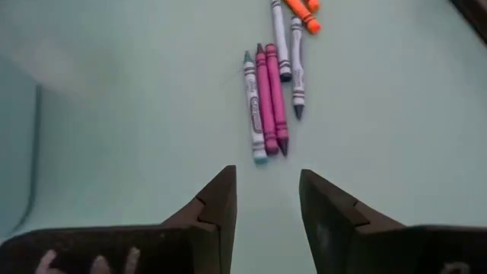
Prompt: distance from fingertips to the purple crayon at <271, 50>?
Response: 114 mm

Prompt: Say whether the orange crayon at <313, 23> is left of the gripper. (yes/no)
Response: no

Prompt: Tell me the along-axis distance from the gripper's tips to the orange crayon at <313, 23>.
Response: 107 mm

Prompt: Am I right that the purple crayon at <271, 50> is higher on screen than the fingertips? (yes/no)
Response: yes

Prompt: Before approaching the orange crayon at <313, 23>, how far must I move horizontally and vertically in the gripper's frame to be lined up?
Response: 39 mm right, 71 mm up

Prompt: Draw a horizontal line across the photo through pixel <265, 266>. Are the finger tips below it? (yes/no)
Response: no

